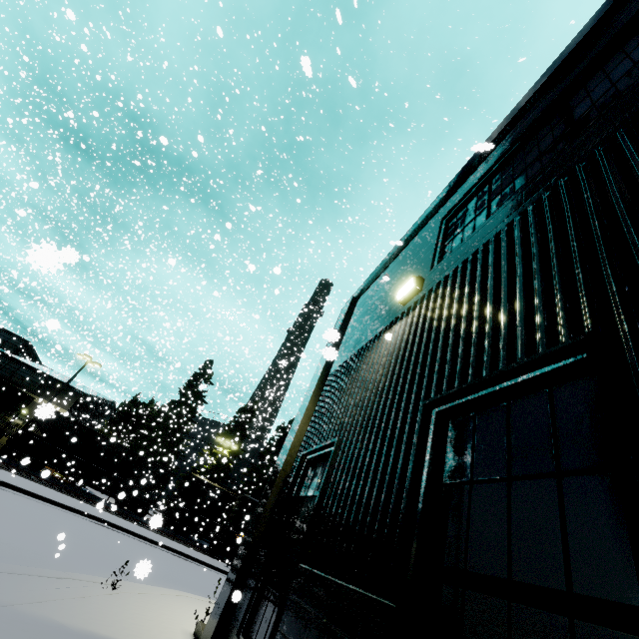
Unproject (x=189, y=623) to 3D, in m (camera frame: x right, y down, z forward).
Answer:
(-2.79, 6.52, 6.85)

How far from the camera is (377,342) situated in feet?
17.7

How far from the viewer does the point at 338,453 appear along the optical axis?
4.41 metres

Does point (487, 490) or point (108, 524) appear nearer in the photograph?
point (487, 490)

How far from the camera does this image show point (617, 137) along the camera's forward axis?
2611 millimetres

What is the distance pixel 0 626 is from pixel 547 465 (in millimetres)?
5847

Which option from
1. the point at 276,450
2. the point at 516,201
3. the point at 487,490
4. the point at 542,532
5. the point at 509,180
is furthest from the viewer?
the point at 276,450

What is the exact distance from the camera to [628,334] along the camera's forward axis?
1699 millimetres

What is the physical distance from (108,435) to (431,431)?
135 ft

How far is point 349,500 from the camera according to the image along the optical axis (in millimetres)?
3459

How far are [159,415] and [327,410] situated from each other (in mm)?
43634

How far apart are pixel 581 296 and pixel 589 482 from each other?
45.2 inches

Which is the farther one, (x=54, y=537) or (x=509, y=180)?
(x=54, y=537)

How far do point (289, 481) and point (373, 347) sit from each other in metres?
2.92

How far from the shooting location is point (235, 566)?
5402mm

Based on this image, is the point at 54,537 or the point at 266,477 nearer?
the point at 54,537

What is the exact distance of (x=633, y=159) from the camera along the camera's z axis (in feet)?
7.63

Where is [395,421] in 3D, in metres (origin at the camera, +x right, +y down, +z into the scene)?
(0.83, 1.11, 3.45)

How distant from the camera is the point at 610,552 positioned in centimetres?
142

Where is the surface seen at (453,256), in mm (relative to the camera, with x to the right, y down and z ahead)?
(1850, -874, 4402)

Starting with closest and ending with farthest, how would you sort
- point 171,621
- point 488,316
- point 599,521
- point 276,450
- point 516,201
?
point 599,521, point 488,316, point 516,201, point 171,621, point 276,450

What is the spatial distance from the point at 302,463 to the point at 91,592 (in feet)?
15.0

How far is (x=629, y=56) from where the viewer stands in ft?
11.0
